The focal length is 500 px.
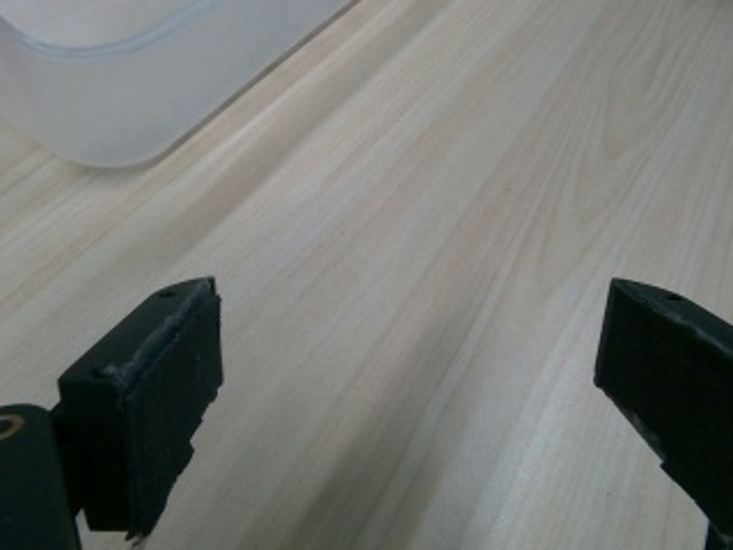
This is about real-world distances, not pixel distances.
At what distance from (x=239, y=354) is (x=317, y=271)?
3.5cm

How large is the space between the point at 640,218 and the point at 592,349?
6.6 cm

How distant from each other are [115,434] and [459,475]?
3.84 inches

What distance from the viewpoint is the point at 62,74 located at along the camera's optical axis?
111mm

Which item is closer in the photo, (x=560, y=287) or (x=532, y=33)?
(x=560, y=287)

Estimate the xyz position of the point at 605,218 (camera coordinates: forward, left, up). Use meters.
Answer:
(0.191, -0.092, 0.022)

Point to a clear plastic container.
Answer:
(111, 79)

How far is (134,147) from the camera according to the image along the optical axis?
0.146 metres

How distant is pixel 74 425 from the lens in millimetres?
63

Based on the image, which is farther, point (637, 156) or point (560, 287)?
point (637, 156)

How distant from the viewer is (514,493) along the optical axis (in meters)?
0.135

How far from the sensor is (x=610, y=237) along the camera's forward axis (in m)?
0.188

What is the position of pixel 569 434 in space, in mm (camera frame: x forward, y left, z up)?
(147, -60, -47)

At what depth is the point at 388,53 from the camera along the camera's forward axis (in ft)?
0.694

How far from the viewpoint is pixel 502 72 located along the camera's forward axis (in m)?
0.222

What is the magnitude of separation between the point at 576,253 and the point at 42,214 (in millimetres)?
175

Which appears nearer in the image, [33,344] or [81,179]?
[33,344]

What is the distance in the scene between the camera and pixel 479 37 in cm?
23.0
